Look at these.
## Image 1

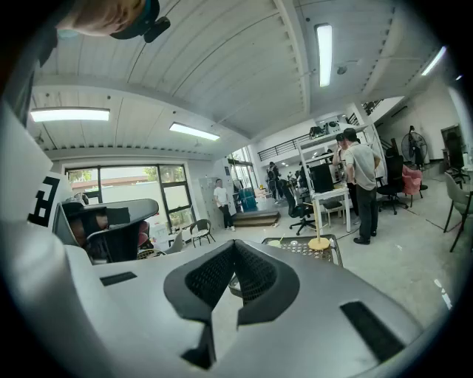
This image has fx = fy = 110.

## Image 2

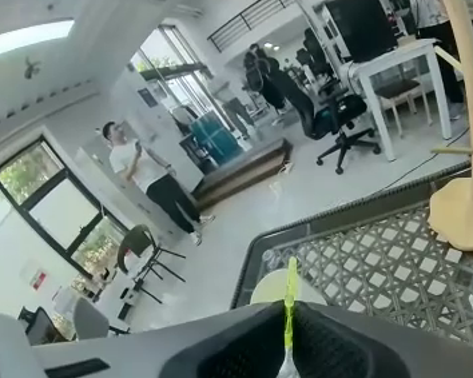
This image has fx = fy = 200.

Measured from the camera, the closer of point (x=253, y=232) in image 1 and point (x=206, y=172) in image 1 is point (x=253, y=232) in image 1.
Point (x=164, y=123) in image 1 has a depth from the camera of 1.95m.
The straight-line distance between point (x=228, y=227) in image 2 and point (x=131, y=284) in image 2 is 1.65m.
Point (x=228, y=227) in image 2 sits 2.30m from the camera.
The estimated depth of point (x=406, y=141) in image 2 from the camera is 1.35m.
